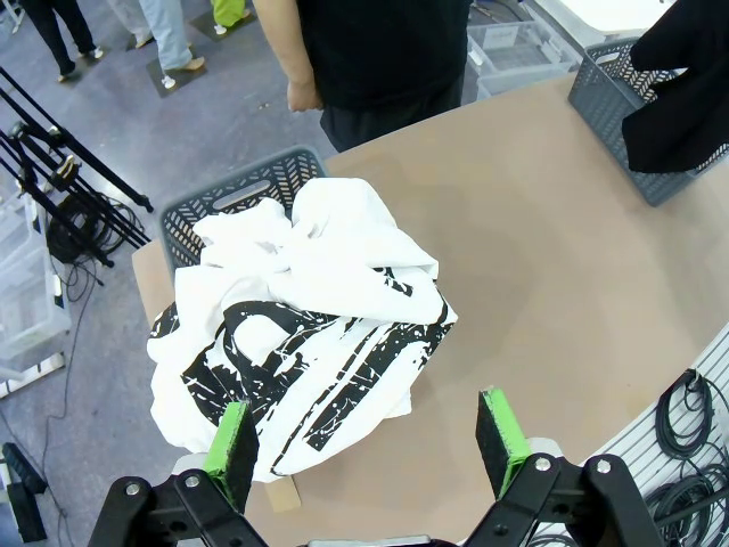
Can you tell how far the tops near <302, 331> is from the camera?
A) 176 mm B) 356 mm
B
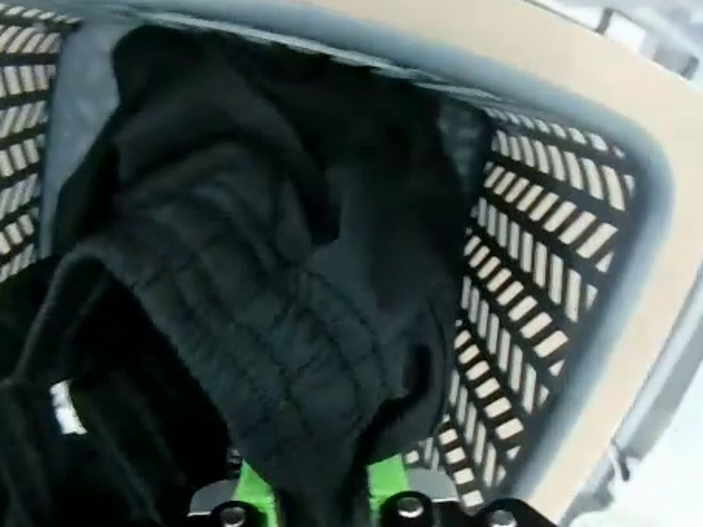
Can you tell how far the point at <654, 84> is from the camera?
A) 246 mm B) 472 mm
A
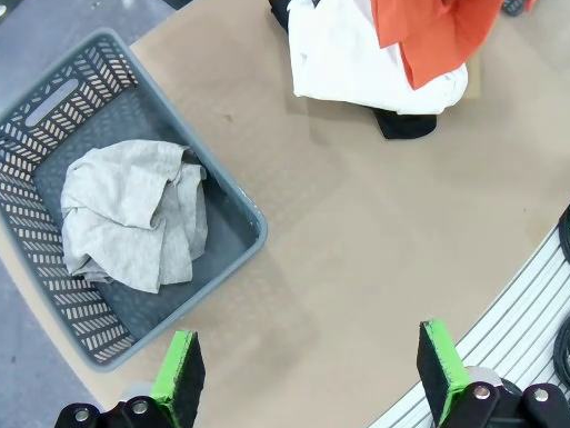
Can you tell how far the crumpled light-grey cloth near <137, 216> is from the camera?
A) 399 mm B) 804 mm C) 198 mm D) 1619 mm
A
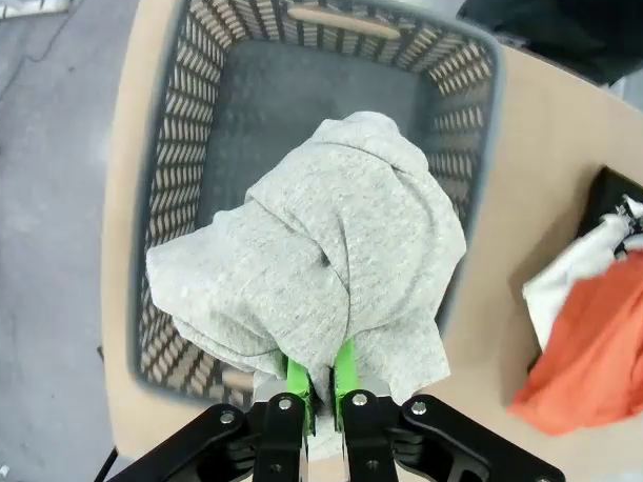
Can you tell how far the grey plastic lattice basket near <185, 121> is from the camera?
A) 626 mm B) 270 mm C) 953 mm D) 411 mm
B
